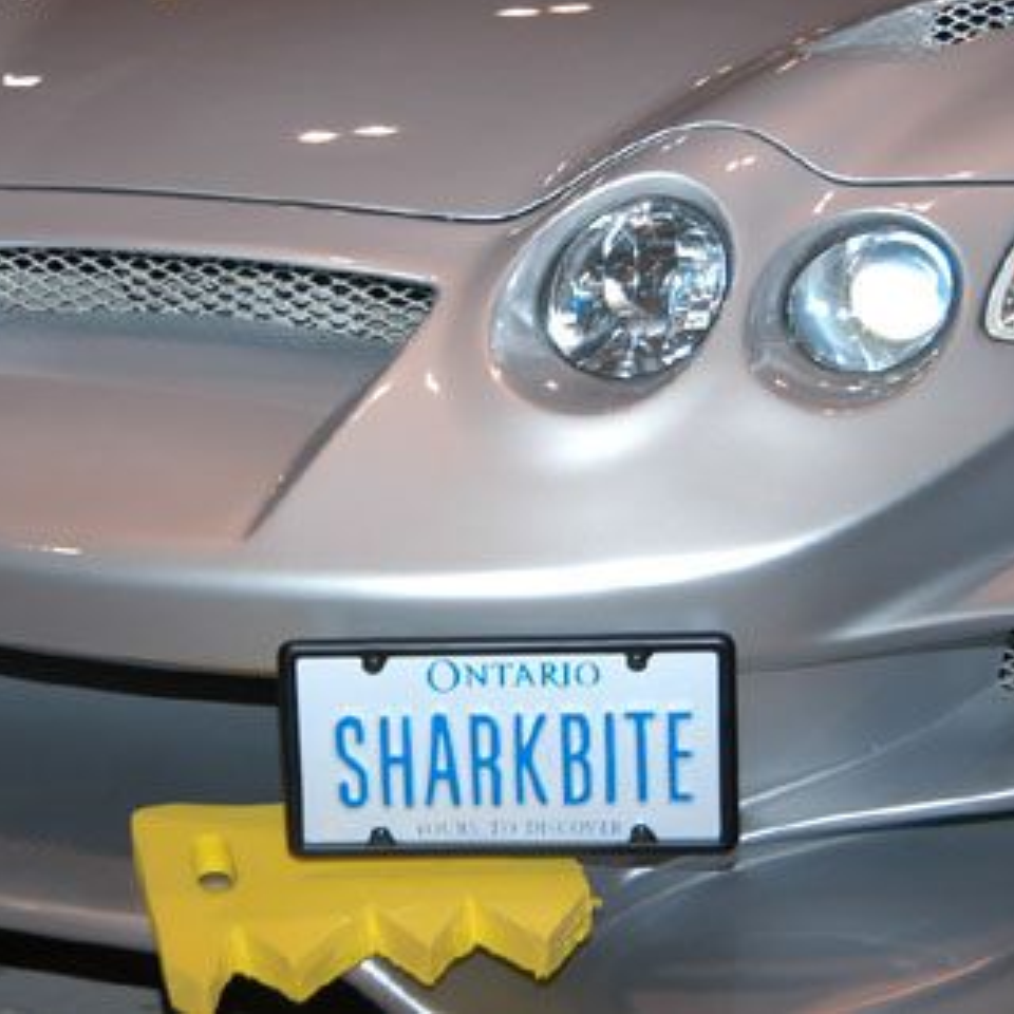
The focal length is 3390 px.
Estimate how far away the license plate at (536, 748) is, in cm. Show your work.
Endpoints: (282, 754), (738, 745)
Actual span ≈ 31.4 cm
Span in pixels = √((738 − 282)² + (754 − 745)²) = 456 px
Distance from the camera = focal length × actual span / span in pixels = 3390 × 31.4 / 456 = 233.4 cm
